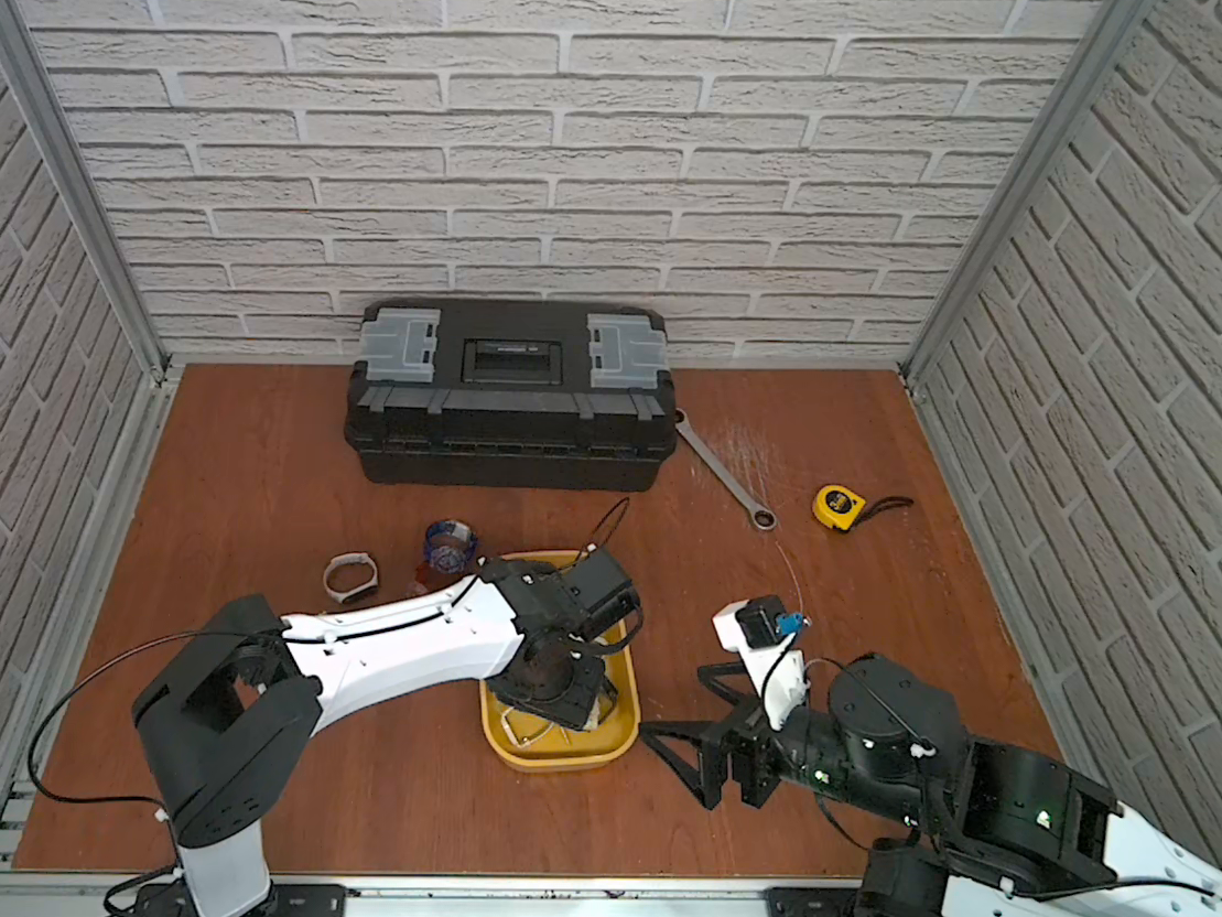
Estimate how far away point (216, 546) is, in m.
1.025
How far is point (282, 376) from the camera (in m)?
1.224
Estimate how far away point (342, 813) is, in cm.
83.0
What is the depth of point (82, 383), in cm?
106.5
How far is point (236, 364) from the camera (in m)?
1.227
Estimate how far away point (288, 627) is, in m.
0.491
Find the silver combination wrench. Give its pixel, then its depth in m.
(763, 518), 1.054 m
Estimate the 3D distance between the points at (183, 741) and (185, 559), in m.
0.578
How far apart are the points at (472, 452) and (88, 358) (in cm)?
54.8
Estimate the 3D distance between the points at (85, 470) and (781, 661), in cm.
92.9
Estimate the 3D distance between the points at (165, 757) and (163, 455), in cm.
72.0
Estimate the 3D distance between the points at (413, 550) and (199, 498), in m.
0.305
